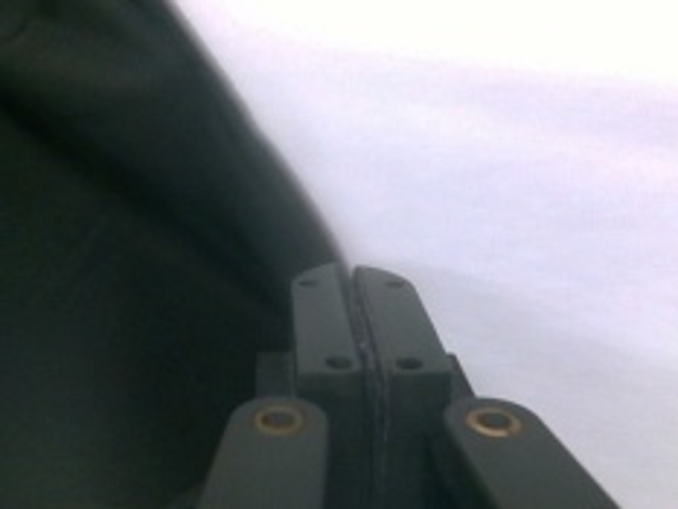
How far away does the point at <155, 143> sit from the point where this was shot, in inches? 6.1 in
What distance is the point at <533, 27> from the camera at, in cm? 16.0 cm
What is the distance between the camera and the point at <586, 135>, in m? 0.147 m
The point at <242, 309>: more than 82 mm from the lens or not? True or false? true
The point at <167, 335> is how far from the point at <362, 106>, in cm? 7.2 cm
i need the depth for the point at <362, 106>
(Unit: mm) 157 mm
